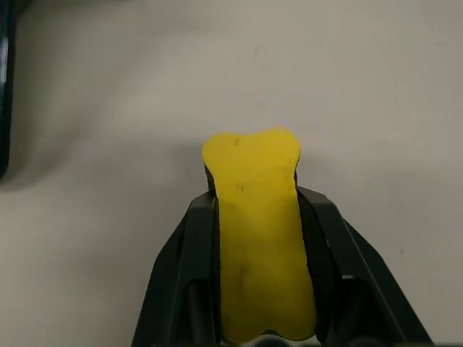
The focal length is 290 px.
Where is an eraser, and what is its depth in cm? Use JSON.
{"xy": [257, 239], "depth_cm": 8.0}
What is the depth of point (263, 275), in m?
0.076
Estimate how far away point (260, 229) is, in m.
0.082
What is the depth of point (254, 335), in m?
0.071
